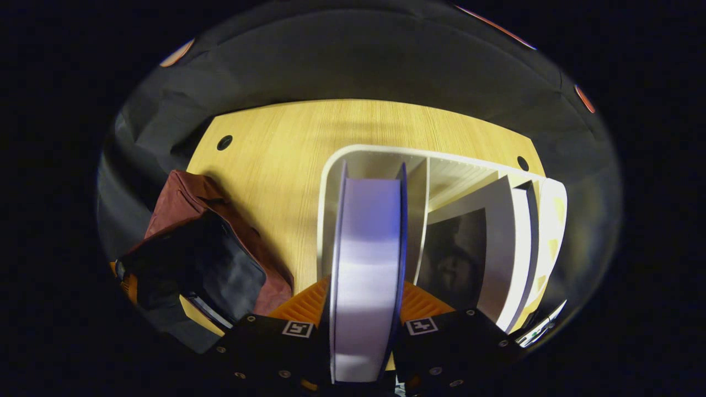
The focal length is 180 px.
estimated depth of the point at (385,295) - 0.093 m
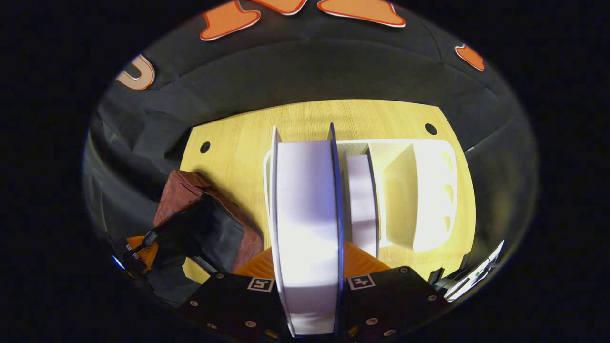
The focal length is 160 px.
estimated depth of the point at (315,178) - 0.102 m
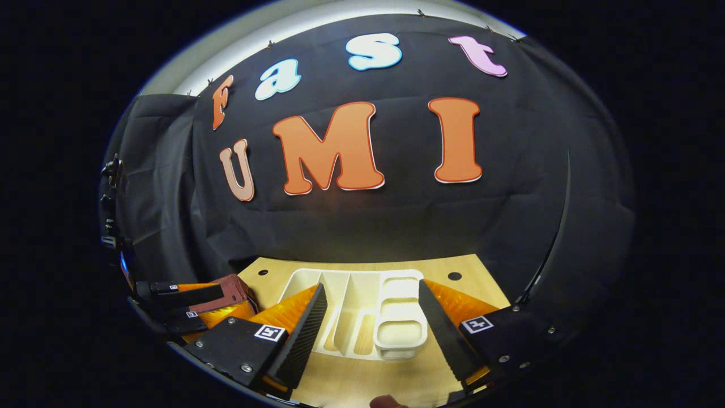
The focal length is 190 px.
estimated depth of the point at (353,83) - 0.416 m
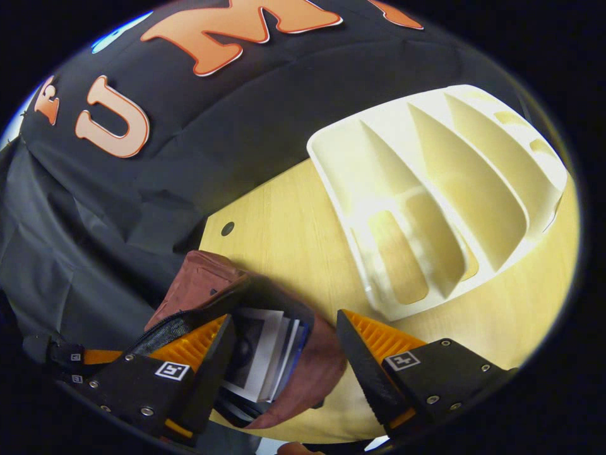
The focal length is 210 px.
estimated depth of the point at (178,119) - 0.349 m
